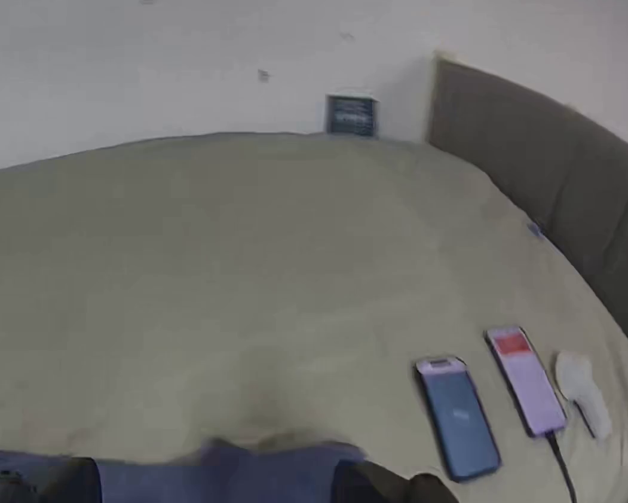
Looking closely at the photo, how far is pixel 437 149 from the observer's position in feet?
3.484

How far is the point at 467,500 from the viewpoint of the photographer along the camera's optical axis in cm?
26.9

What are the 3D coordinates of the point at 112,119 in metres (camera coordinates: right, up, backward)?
(-0.639, 0.481, -0.966)

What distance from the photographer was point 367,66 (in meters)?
1.095

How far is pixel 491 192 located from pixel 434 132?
1.414 ft

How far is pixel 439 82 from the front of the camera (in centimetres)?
106.7

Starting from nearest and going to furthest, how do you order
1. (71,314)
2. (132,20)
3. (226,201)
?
(71,314)
(226,201)
(132,20)

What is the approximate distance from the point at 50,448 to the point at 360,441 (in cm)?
32.0

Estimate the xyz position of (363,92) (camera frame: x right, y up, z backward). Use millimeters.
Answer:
(199, 560, -1145)

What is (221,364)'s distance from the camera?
35.1 cm

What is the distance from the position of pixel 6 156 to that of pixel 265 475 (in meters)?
1.388

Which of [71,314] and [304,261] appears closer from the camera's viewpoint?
[71,314]

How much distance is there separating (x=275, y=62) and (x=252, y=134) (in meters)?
0.261

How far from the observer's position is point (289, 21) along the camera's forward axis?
957 mm

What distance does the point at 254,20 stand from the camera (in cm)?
92.8

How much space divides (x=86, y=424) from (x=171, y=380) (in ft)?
0.347

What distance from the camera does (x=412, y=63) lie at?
43.81 inches

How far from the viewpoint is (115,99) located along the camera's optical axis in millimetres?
934

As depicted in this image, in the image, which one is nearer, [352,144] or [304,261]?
[304,261]

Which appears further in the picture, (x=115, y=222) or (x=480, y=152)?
(x=480, y=152)

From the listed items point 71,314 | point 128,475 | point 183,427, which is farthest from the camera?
point 71,314

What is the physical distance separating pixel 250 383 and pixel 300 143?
0.805 metres

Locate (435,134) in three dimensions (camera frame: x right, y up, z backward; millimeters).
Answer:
(433, 406, -1118)
